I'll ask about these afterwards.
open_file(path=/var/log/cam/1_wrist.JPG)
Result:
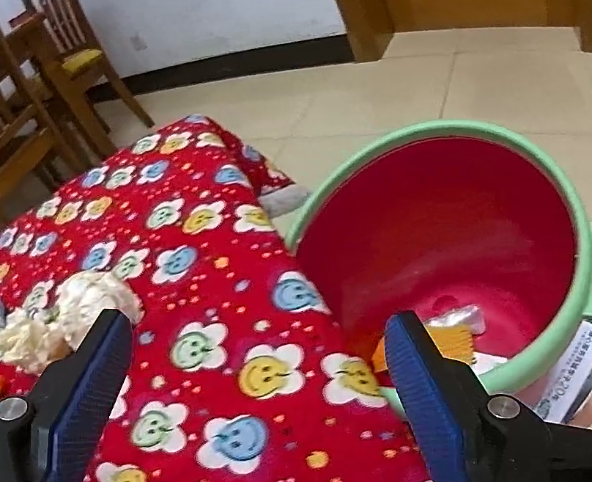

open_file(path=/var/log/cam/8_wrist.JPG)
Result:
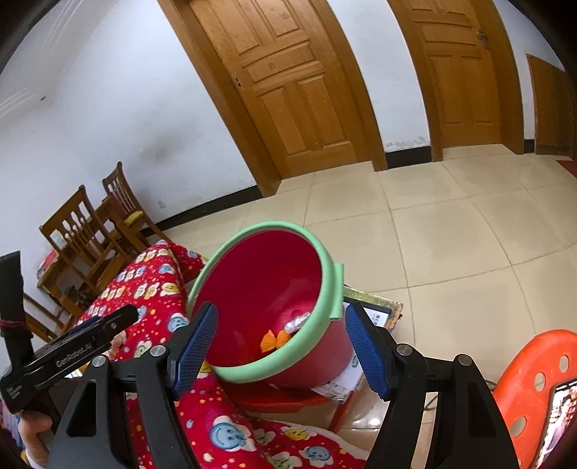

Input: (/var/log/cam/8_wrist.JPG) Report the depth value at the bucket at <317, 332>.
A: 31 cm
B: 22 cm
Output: B
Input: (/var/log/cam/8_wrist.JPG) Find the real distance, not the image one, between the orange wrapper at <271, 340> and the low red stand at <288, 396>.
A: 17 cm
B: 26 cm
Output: A
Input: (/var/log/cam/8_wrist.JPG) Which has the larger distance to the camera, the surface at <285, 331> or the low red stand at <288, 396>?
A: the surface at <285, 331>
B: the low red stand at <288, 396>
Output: A
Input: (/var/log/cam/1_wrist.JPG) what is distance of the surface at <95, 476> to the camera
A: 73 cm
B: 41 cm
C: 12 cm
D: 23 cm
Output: D
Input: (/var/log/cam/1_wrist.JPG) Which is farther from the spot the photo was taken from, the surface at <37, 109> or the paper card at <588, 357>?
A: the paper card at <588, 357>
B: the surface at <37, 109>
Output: B
